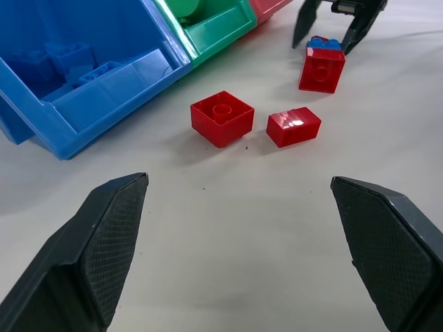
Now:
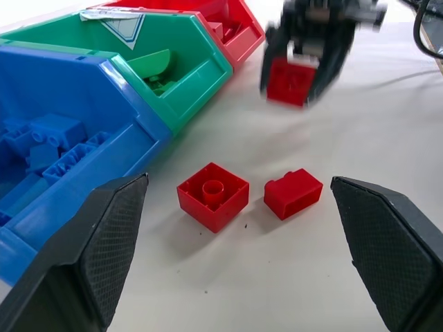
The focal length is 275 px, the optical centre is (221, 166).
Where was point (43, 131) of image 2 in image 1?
[83, 52]
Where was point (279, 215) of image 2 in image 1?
[277, 143]
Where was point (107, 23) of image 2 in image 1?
out of view
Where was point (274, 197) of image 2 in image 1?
[275, 127]
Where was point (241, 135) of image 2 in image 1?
[256, 79]
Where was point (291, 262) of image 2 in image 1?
[280, 178]
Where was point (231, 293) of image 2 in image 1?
[225, 192]
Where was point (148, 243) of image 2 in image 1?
[160, 150]
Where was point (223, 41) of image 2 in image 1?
out of view
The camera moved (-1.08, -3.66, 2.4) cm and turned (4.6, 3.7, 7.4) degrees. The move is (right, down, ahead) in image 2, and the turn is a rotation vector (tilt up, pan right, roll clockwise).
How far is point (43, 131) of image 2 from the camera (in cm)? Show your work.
In image 1: (83, 52)
Lens distortion: small
With the camera's turn undone = (83, 52) rotated by (-4.6, -3.7, -7.4) degrees = (52, 93)
Parallax in y = 93 − 131 = -38 px
Pixels from centre = 93 − 166 = -73 px
Depth = (focal length × move down − pixels from centre × move ahead) / parallax = (275 × (-3.66) − (-73) × 2.4) / (-38) = (-1006.5 − (-175.2)) / (-38) = -831.3 / (-38) = 21.9 cm
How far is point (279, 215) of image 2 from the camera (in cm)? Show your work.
In image 1: (277, 143)
Lens distortion: small
With the camera's turn undone = (277, 143) rotated by (-4.6, -3.7, -7.4) degrees = (257, 159)
Parallax in y = 159 − 215 = -56 px
Pixels from centre = 159 − 166 = -7 px
Depth = (focal length × move down − pixels from centre × move ahead) / parallax = (275 × (-3.66) − (-7) × 2.4) / (-56) = (-1006.5 − (-16.8)) / (-56) = -989.7 / (-56) = 17.7 cm
